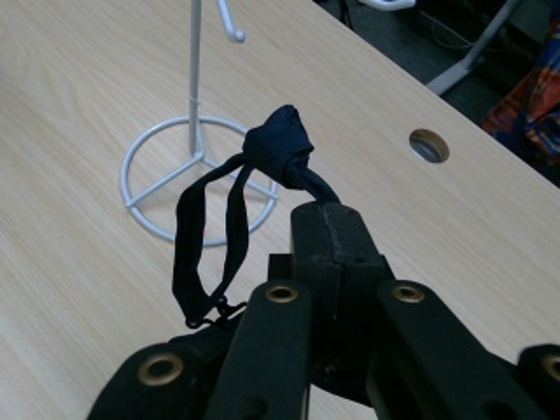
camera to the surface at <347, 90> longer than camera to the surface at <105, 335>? yep
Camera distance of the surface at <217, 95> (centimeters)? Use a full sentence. The surface at <217, 95> is at a depth of 39.3 cm.
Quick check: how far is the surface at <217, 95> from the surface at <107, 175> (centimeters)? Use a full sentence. The distance of the surface at <217, 95> from the surface at <107, 175> is about 13.9 cm.
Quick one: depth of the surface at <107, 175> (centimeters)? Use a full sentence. In this image, the depth of the surface at <107, 175> is roughly 32.4 cm.
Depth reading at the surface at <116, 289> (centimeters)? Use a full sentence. The image puts the surface at <116, 289> at a depth of 28.0 cm.
